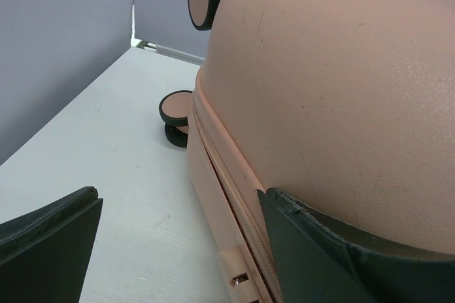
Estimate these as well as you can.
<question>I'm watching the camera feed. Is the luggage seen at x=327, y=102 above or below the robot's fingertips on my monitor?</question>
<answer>above</answer>
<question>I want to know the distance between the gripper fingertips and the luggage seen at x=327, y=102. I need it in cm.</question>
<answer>8.1 centimetres</answer>
